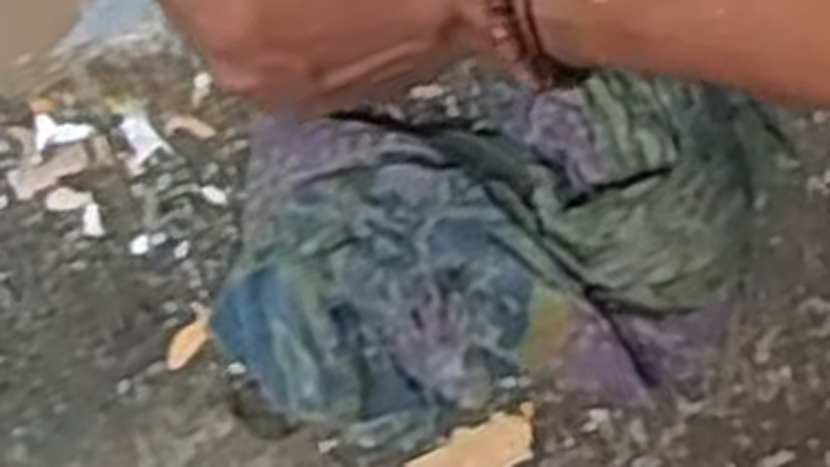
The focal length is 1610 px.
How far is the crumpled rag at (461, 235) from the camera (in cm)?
60.4
